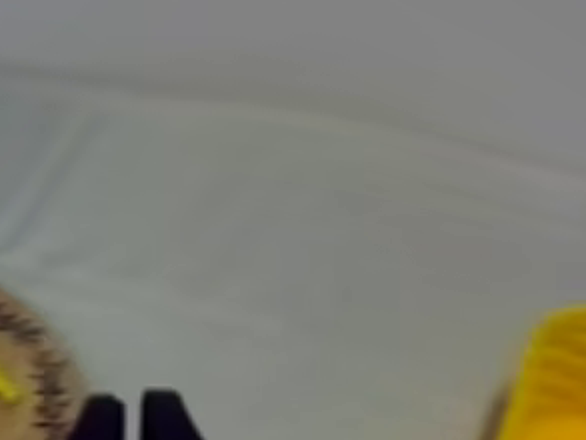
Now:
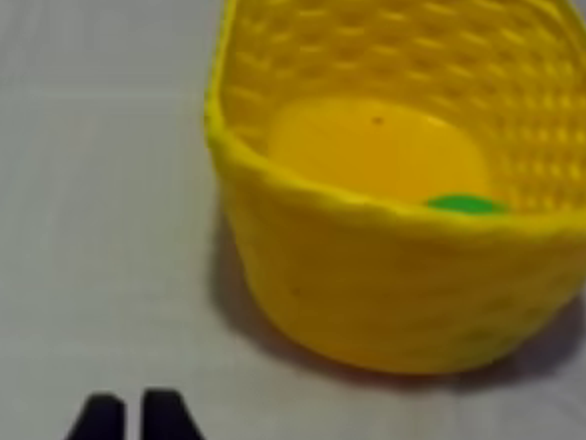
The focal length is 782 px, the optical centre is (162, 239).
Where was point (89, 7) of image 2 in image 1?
[394, 234]
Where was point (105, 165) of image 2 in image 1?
out of view
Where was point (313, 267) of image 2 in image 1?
out of view
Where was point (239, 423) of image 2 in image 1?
out of view
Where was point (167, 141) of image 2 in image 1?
[430, 426]
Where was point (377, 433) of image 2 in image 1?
out of view
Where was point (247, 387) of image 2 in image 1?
out of view
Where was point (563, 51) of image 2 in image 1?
out of view
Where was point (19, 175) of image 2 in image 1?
[303, 433]
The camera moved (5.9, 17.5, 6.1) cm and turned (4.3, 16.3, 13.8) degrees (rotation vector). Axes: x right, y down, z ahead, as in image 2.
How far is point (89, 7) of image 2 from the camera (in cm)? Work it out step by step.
Match in image 1: (394, 234)
Lens distortion: too large to triangulate
Depth ≈ 51.0 cm
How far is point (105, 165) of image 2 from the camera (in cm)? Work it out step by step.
Match in image 1: out of view, so can't triangulate
Depth ≈ 39.8 cm
